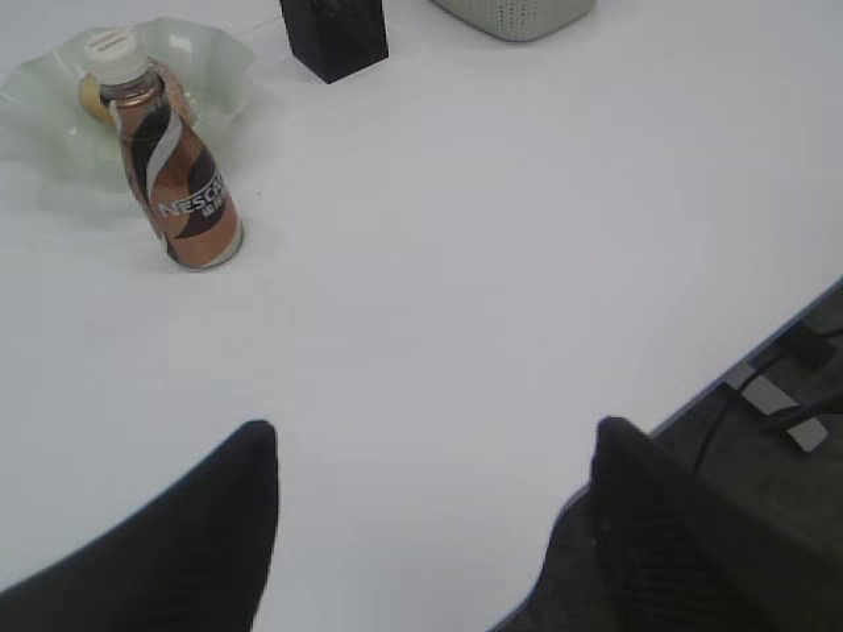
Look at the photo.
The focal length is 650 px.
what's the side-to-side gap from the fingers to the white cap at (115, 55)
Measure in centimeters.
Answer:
left by 17.4
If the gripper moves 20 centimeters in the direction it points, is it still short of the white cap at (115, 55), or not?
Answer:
Yes
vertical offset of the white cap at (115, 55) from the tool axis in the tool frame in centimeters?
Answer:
up by 6.6
